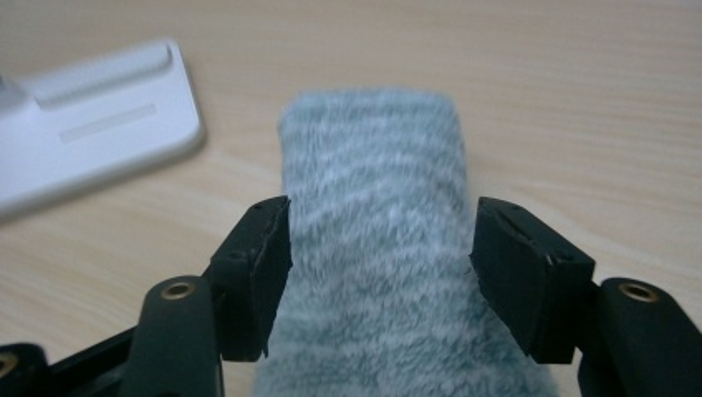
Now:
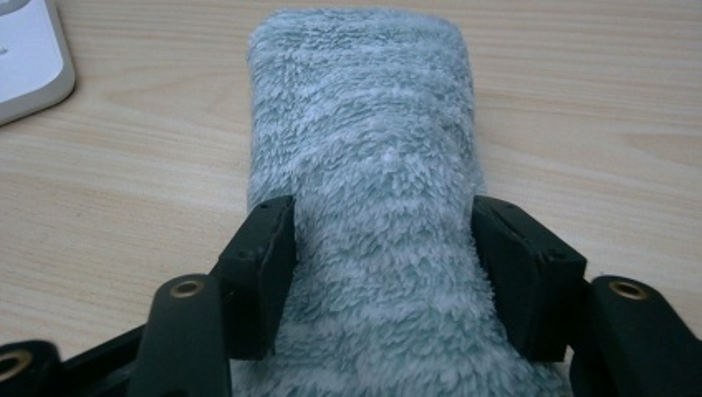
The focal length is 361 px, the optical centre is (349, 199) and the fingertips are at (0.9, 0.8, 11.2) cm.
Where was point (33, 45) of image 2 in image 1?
[176, 104]
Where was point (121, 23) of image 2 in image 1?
[240, 86]
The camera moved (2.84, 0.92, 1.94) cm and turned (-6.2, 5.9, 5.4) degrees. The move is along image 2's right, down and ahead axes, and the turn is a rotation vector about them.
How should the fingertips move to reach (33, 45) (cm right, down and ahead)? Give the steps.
Same point in image 1: (176, 104)
Lens distortion: small
With the camera's turn undone = (176, 104) rotated by (6.2, -5.9, -5.4) degrees = (110, 74)
Parallax in x = 110 - 33 = 77 px
Pixels from centre = 110 - 349 = -239 px
Depth = (focal length · move right - pixels from centre · move ahead) / parallax = (361 · 2.84 - (-239) · 1.94) / 77 = (1025.24 - (-463.66)) / 77 = 1488.9 / 77 = 19.3 cm
Right of the camera ≈ -17.0 cm
Down from the camera ≈ -8.4 cm
Offset = (right, down, depth) - fingertips = (-17.0, -8.4, 19.3) - (0.9, 0.8, 11.2) = (-17.9, -9.2, 8.1) cm
Between the fingers? no
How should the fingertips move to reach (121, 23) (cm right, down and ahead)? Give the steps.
Same point in image 1: (240, 86)
Lens distortion: small
With the camera's turn undone = (240, 86) rotated by (6.2, -5.9, -5.4) degrees = (179, 50)
Parallax in x = 179 - 121 = 58 px
Pixels from centre = 179 - 349 = -170 px
Depth = (focal length · move right - pixels from centre · move ahead) / parallax = (361 · 2.84 - (-170) · 1.94) / 58 = (1025.24 - (-329.8)) / 58 = 1355.04 / 58 = 23.4 cm
Right of the camera ≈ -15.0 cm
Down from the camera ≈ -11.5 cm
Offset = (right, down, depth) - fingertips = (-15.0, -11.5, 23.4) - (0.9, 0.8, 11.2) = (-15.9, -12.3, 12.2) cm
Between the fingers? no
